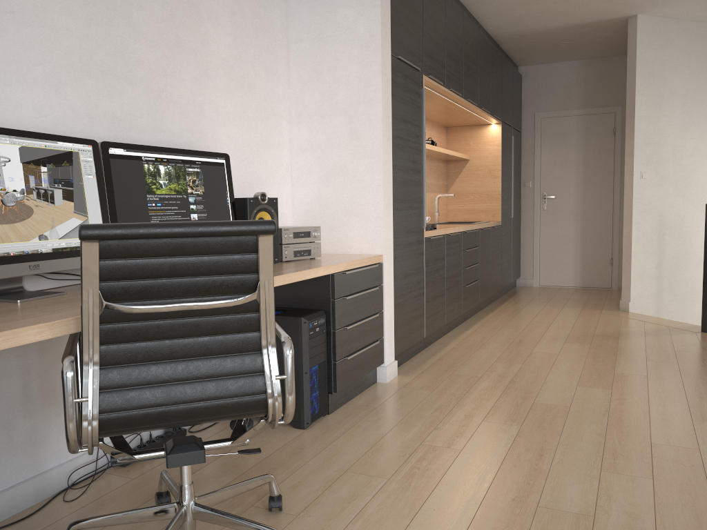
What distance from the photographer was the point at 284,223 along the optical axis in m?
3.65

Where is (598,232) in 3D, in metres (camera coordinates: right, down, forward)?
(2.92, -0.38, 7.27)

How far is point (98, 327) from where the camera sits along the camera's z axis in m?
1.51

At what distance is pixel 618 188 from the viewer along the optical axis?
713 cm

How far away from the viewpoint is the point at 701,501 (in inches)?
82.2

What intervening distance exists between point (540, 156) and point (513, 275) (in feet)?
4.99

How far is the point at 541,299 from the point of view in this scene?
662 cm

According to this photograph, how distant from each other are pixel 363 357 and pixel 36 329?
201 centimetres

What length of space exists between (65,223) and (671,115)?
5511 millimetres

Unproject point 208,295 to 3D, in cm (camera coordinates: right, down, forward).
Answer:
(-38, 8, 159)

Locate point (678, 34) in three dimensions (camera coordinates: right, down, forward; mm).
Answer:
(3006, -2131, 5665)

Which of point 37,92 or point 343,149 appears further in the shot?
point 343,149

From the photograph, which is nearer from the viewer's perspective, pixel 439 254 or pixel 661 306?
pixel 439 254

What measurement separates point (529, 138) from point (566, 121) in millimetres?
456

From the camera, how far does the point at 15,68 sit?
2.06 m

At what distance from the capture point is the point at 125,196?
7.72 ft

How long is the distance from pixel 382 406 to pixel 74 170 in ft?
6.04

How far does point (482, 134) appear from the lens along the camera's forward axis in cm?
653

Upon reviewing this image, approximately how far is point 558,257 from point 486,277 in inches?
78.1

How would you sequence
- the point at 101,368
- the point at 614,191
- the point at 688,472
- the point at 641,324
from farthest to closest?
the point at 614,191, the point at 641,324, the point at 688,472, the point at 101,368

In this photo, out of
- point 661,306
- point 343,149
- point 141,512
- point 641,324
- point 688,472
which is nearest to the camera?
point 141,512

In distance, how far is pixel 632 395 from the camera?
3.25m

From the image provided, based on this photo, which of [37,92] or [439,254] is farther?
[439,254]
